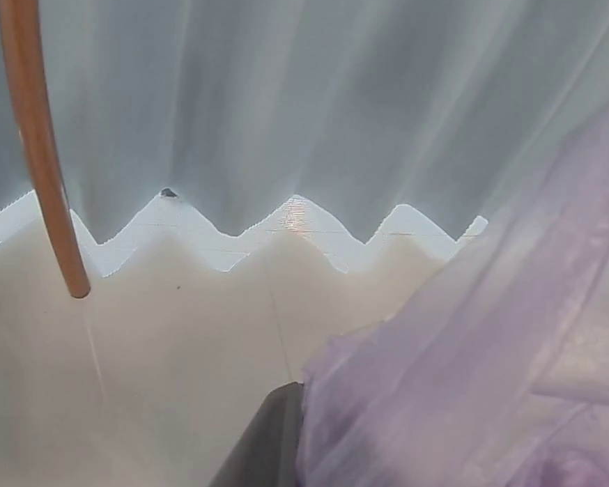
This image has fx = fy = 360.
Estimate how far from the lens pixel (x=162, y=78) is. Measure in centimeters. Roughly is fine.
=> Its depth is about 38 cm.
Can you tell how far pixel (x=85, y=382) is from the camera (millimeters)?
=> Estimated at 353 mm.
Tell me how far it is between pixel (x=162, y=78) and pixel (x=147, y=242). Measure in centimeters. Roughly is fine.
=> About 24 cm, straight-line.
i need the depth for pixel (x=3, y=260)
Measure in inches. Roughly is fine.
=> It's roughly 16 in from the lens.
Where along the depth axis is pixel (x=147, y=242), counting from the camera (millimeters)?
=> Maybe 514 mm.
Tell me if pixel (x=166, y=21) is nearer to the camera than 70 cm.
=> yes
